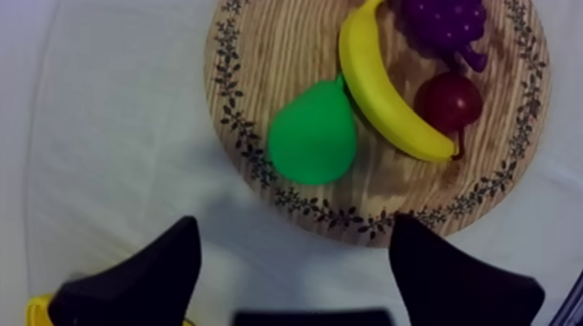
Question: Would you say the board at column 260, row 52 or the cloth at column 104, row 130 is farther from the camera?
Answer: It's the cloth.

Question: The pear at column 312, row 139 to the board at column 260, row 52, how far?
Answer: Around 100 millimeters, point to point.

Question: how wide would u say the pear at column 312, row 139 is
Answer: Maybe 70 millimeters.

